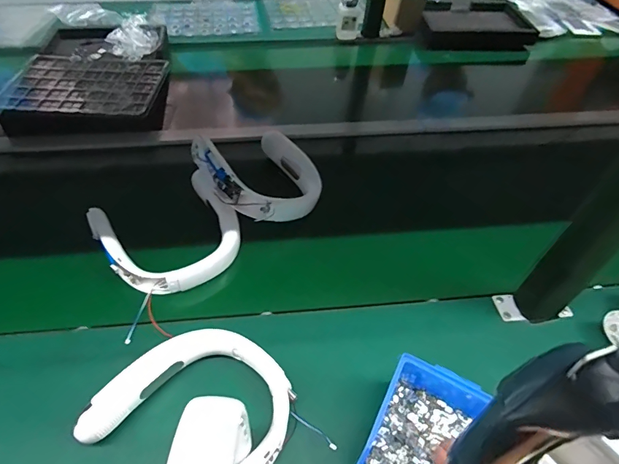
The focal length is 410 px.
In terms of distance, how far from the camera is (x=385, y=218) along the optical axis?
1420 mm

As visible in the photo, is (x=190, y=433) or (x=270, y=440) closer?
(x=190, y=433)

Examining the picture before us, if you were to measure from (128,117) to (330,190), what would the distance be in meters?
0.724

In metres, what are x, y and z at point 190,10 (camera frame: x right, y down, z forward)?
(-0.379, -0.707, 1.276)

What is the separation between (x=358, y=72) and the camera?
134.0cm

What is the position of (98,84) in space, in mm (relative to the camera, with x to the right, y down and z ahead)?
(-462, -323, 859)

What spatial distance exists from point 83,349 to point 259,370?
235 mm

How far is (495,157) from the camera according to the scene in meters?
1.276

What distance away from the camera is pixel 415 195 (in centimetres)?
138.4

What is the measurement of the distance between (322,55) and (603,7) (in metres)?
1.032

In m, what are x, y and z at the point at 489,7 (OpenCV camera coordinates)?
(0.598, -0.752, 1.433)

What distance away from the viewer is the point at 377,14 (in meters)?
1.209

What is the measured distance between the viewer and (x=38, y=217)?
5.654 feet

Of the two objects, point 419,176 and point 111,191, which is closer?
point 419,176

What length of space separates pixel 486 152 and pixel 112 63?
1070 mm

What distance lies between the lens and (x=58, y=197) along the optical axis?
1673mm

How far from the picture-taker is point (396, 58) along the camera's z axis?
127.2 cm

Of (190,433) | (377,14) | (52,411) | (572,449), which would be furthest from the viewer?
(377,14)

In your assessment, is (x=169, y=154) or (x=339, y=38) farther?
(x=169, y=154)

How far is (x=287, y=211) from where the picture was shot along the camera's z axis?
65.2 centimetres

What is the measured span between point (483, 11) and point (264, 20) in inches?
29.16

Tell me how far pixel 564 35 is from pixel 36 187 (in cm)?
196.2

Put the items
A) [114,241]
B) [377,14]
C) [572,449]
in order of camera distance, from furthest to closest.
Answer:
[377,14], [114,241], [572,449]
